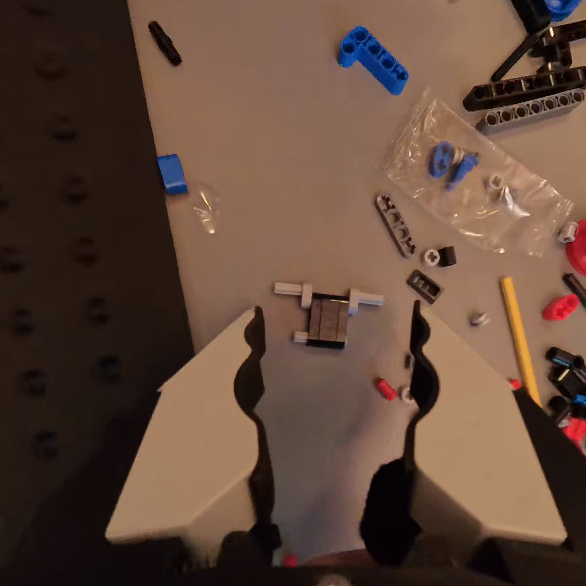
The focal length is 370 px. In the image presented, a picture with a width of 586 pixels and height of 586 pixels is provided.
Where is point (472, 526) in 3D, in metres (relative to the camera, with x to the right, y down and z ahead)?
(0.031, 0.040, 0.054)

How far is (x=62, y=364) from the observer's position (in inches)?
5.47

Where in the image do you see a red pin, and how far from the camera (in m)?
(384,388), 0.155 m

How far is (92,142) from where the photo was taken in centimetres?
15.3

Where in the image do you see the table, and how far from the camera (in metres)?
(279,95), 0.179 metres

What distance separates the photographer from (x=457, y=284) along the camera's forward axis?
0.553 ft

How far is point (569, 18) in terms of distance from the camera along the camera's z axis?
19.1cm

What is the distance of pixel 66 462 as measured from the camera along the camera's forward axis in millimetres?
133

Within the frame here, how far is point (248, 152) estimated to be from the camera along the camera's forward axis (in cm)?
17.4

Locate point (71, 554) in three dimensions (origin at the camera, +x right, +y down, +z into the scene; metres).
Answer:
(-0.034, 0.042, 0.057)

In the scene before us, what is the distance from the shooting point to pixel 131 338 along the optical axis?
0.14 metres

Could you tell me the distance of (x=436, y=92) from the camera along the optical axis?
0.599ft
